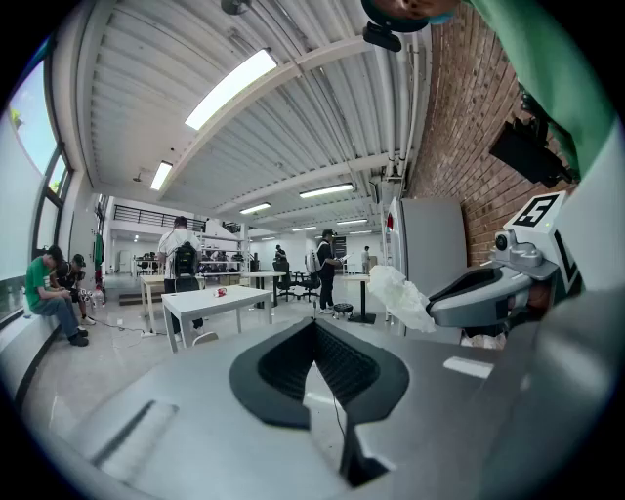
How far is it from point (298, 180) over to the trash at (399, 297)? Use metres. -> 3.36
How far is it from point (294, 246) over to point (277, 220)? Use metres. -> 1.12
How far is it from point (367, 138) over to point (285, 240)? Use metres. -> 4.28
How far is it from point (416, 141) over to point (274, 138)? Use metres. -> 2.09
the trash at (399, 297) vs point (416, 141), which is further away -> point (416, 141)
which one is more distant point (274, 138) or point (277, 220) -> point (277, 220)
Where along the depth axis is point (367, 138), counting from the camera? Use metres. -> 1.97
